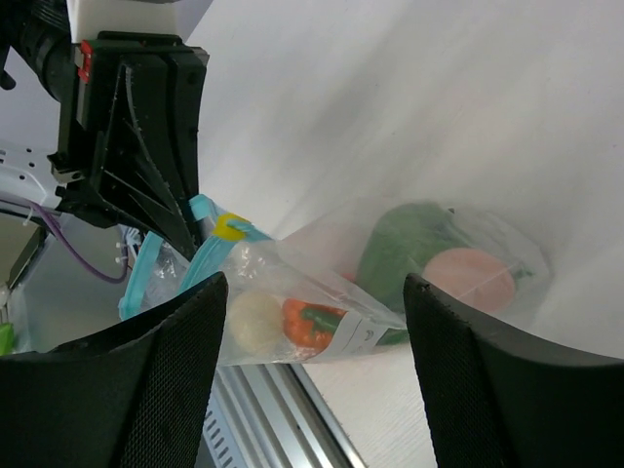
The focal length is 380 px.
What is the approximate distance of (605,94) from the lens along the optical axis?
0.290 metres

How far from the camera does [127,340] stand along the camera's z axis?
0.084m

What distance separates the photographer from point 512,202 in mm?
312

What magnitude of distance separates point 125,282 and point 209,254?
0.494 m

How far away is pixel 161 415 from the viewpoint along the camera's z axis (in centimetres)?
9.0

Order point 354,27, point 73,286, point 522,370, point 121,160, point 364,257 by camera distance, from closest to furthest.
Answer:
point 522,370
point 121,160
point 364,257
point 354,27
point 73,286

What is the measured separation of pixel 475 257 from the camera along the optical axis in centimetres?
30.9

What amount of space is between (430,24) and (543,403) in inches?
16.92

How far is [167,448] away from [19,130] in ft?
2.769

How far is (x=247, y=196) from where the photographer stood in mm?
504

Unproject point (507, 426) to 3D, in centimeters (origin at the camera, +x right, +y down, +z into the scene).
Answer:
(3.6, 3.5, 7.0)

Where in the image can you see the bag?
(322,292)

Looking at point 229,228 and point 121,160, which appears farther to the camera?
point 121,160

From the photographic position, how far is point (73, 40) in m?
0.191

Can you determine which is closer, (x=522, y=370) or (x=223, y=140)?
(x=522, y=370)

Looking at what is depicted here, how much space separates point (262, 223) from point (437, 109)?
238 mm

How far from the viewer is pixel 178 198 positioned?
23.7 cm

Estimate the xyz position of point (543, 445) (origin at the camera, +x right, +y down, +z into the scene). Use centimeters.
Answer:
(3.8, 3.5, 6.3)
